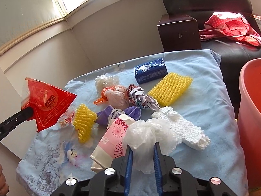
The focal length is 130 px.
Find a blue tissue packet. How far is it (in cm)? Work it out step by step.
Position in the image: (151, 71)
Edge pixels: (135, 76), (166, 66)
Span in pixels = √((166 − 135)² + (76 − 66)²) = 33 px
Real span ≈ 7.4 cm
Distance from the camera = focal length × real span ÷ span in pixels = 130 × 7.4 ÷ 33 = 29.2 cm
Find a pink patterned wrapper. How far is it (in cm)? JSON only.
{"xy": [112, 141], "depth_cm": 16.0}
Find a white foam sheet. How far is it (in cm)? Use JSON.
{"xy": [186, 128], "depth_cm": 16.4}
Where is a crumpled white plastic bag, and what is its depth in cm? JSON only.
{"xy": [148, 135], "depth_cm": 11.5}
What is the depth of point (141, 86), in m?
0.293
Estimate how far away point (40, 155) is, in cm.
24.6
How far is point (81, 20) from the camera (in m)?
0.984
